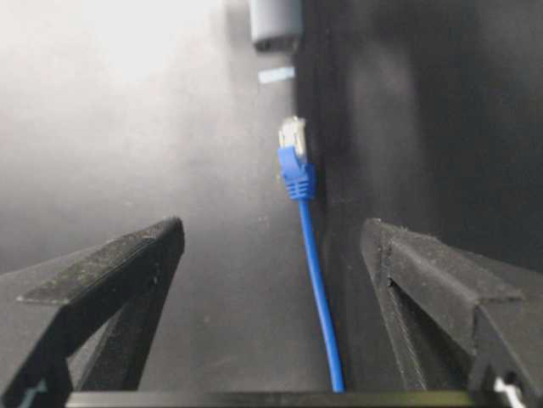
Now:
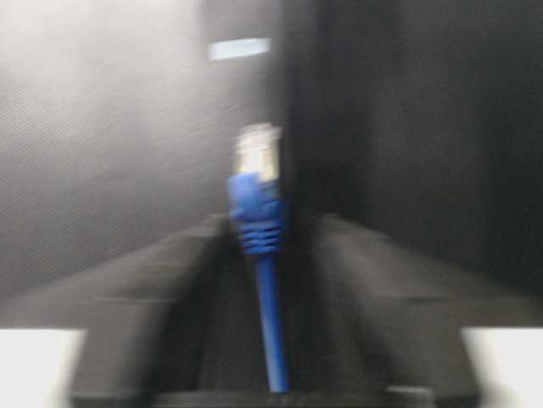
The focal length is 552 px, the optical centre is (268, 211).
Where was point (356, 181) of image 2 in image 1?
[361, 153]
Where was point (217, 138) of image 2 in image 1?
[265, 134]
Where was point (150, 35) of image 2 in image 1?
[217, 72]
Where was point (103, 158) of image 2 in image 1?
[190, 153]
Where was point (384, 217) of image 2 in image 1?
[381, 175]
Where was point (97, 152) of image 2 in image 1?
[186, 150]
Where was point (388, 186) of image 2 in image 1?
[382, 155]
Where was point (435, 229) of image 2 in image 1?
[416, 180]
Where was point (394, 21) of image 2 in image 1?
[379, 49]
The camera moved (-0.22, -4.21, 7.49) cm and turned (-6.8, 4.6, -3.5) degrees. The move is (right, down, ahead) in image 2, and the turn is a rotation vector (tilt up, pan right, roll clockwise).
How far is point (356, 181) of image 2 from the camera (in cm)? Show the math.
Same point in image 1: (361, 153)
Lens distortion: small
Corrected for the turn = (361, 153) rotated by (6.8, -4.6, 3.5) degrees = (323, 91)
Parallax in y = 91 − 181 = -90 px
Pixels from centre = 91 − 211 = -120 px
Depth = (focal length × move down − pixels from centre × move ahead) ÷ parallax = (552 × (-4.21) − (-120) × 7.49) ÷ (-90) = (-2323.92 − (-898.8)) ÷ (-90) = -1425.12 ÷ (-90) = 15.8 cm
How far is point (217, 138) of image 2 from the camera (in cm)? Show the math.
Same point in image 1: (265, 134)
Lens distortion: small
Corrected for the turn = (265, 134) rotated by (6.8, -4.6, 3.5) degrees = (227, 64)
Parallax in y = 64 − 138 = -74 px
Pixels from centre = 64 − 211 = -147 px
Depth = (focal length × move down − pixels from centre × move ahead) ÷ parallax = (552 × (-4.21) − (-147) × 7.49) ÷ (-74) = (-2323.92 − (-1101.03)) ÷ (-74) = -1222.89 ÷ (-74) = 16.5 cm
